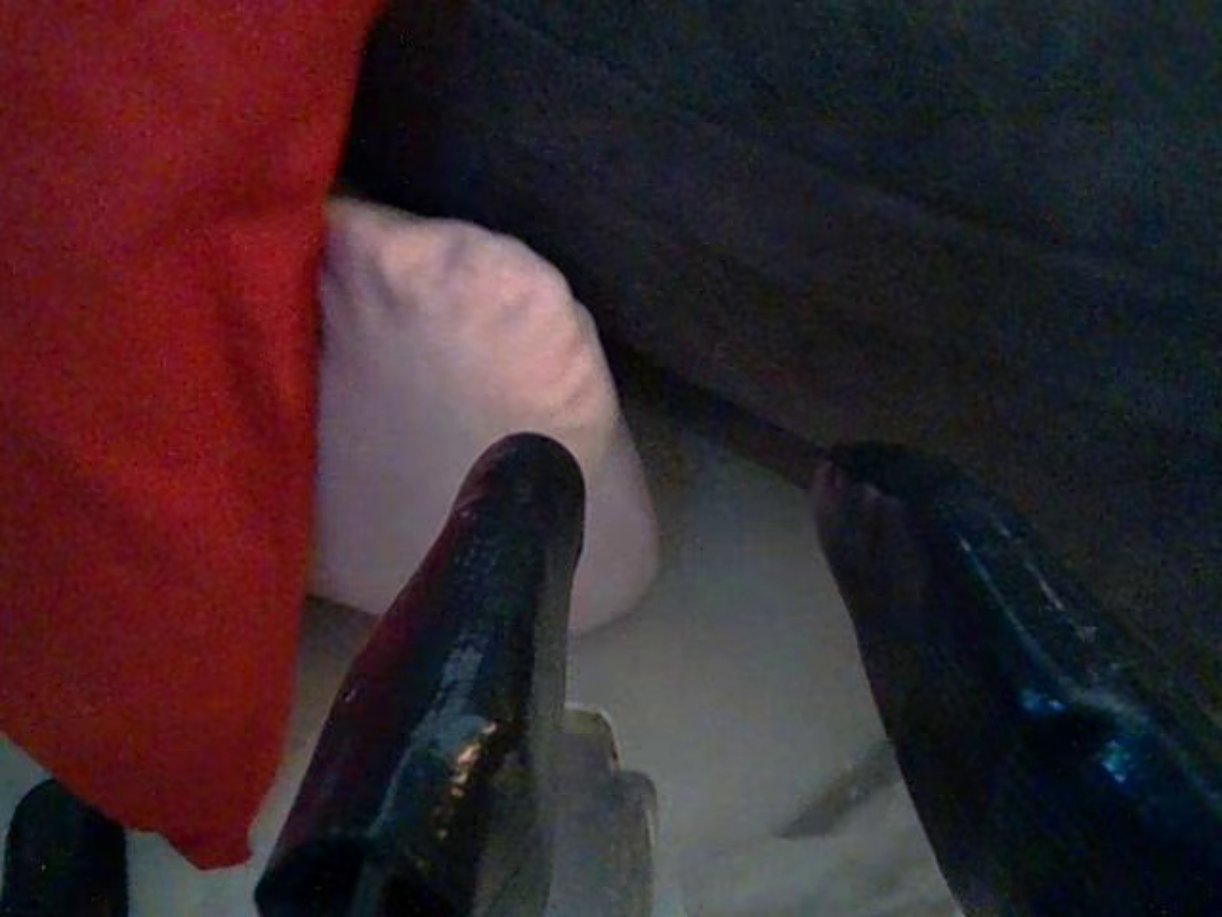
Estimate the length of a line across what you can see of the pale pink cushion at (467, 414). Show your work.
Physical span: about 10.3 cm
Edges: (319, 410), (620, 420)
Span in pixels = sqrt((620 - 319)^2 + (420 - 410)^2) = 301 px
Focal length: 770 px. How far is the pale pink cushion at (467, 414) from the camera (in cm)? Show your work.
Distance = focal length * physical span / span in pixels = 770 * 10.3 / 301 = 26.3 cm
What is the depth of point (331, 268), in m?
0.230
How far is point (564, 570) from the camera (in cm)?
7.6
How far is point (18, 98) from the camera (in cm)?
16.1
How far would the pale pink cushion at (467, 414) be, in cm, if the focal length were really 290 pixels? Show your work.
Distance = focal length * physical span / span in pixels = 290 * 10.3 / 301 = 9.9 cm
